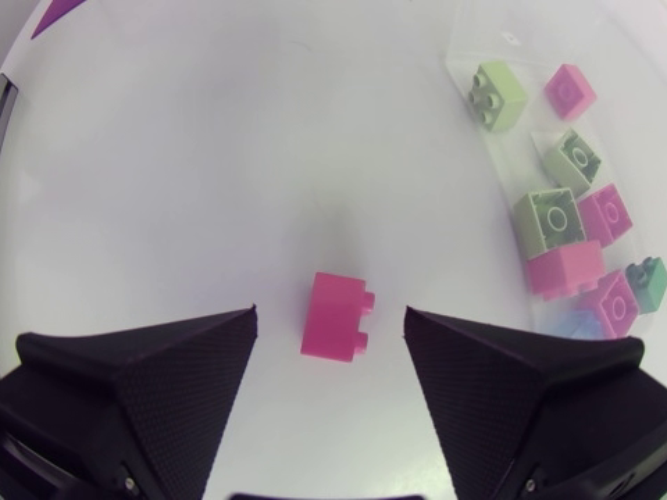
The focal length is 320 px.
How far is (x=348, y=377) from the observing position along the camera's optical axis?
0.660ft

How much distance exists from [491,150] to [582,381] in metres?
0.23

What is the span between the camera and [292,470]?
0.19 m

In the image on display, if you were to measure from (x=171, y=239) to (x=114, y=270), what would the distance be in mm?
60

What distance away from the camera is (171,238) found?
0.703 feet

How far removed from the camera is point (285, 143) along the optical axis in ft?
0.74

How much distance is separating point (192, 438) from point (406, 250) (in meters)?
0.18

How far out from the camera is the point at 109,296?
0.21m

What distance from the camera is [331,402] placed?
198 millimetres

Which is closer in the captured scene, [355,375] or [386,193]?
[355,375]

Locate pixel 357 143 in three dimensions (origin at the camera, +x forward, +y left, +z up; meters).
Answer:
(0.228, -0.018, 0.080)

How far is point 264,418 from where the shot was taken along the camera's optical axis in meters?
0.20

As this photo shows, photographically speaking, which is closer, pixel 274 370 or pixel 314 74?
pixel 274 370

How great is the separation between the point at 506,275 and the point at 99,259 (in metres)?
0.33

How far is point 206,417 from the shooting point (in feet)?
0.21

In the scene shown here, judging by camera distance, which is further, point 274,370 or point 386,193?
point 386,193

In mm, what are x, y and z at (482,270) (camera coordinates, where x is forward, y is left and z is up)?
(213, -109, -16)
